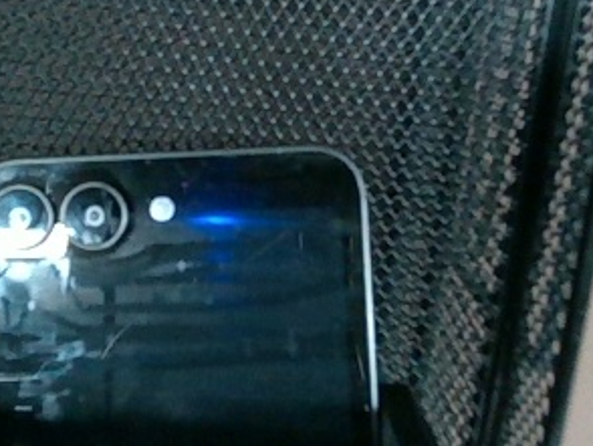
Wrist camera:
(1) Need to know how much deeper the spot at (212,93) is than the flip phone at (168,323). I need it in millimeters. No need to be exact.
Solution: 132 mm
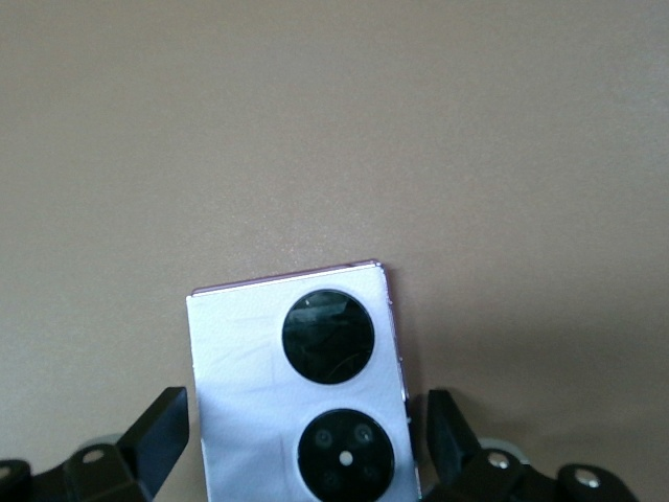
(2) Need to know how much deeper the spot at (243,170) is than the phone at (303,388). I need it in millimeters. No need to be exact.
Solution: 31 mm
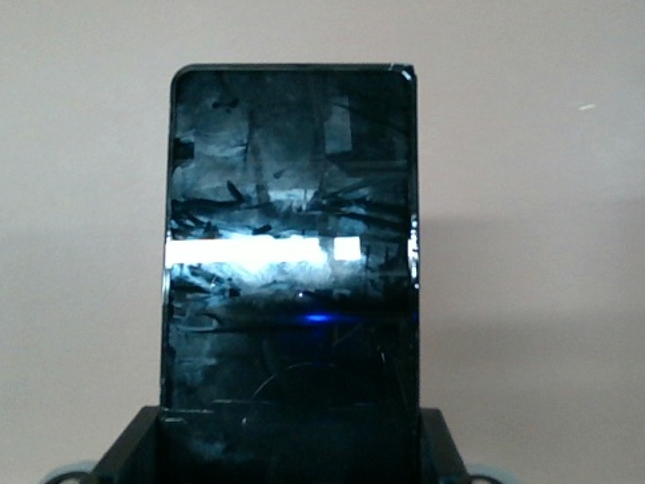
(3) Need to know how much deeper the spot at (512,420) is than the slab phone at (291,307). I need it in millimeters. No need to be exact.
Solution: 244 mm
